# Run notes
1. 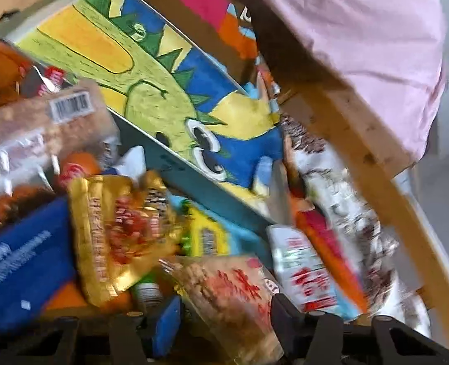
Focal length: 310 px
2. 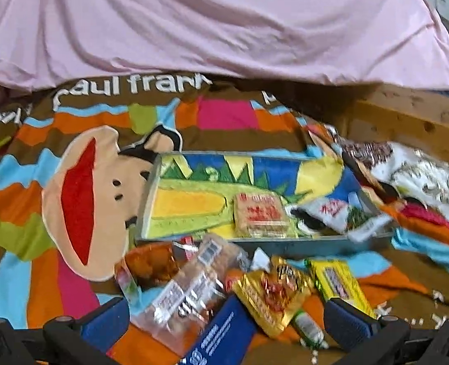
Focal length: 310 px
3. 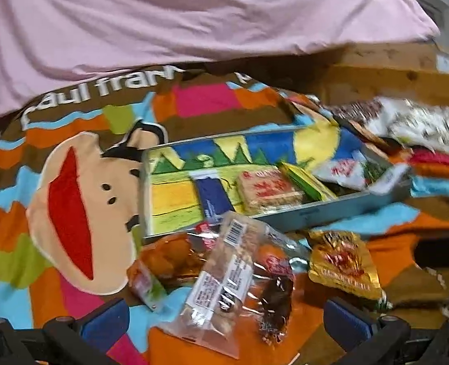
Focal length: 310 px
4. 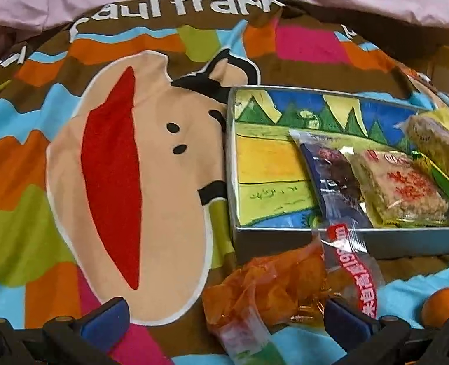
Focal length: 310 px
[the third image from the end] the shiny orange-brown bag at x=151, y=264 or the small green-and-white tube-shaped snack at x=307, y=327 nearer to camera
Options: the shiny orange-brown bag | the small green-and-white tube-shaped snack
the small green-and-white tube-shaped snack
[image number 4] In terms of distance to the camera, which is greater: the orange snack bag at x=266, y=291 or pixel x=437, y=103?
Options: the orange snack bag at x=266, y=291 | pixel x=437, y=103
pixel x=437, y=103
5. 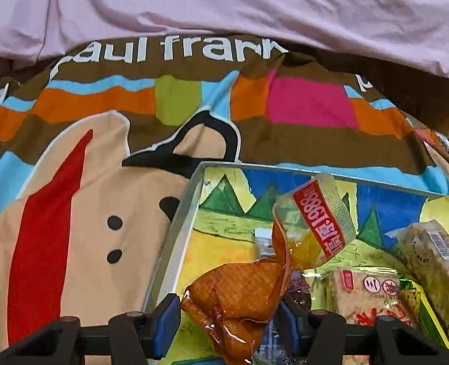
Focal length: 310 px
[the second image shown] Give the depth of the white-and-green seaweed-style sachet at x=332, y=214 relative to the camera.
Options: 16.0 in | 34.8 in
16.0 in
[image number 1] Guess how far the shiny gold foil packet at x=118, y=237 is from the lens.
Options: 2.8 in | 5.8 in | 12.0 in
5.8 in
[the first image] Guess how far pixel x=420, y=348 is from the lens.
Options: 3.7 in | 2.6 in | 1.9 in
2.6 in
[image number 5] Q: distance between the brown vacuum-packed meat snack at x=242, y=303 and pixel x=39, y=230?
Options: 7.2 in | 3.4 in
7.2 in
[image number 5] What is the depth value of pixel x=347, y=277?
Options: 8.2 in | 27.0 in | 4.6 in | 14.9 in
8.2 in
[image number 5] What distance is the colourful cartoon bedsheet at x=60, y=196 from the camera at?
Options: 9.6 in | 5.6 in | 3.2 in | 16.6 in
9.6 in
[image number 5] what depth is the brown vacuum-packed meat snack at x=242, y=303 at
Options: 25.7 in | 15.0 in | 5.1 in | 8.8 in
5.1 in
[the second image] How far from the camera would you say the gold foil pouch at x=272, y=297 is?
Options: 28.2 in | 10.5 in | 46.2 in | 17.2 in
10.5 in
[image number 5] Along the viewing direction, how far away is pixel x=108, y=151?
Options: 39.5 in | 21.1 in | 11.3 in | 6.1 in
11.3 in
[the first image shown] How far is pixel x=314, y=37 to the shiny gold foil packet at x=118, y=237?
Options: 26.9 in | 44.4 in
26.9 in
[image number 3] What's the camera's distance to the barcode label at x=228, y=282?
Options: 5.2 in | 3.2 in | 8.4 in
8.4 in
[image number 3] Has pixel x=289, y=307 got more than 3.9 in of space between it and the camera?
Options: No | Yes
Yes
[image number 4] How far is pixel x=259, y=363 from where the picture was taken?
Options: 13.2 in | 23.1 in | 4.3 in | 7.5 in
4.3 in
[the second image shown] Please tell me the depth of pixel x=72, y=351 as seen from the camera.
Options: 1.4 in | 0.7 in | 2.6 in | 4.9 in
2.6 in
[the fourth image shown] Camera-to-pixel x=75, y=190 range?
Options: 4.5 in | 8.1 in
8.1 in
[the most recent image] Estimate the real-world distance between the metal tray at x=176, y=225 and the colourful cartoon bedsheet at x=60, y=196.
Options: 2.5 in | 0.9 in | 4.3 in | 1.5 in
4.3 in
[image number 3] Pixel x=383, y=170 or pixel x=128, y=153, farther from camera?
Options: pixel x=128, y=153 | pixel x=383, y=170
pixel x=128, y=153
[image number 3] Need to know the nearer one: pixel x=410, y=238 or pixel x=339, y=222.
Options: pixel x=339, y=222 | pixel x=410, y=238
pixel x=410, y=238
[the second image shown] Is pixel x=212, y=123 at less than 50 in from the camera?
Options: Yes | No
Yes
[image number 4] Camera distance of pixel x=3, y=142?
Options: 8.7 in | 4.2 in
8.7 in
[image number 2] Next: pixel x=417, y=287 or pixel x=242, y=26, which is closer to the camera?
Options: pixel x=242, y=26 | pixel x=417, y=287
pixel x=417, y=287
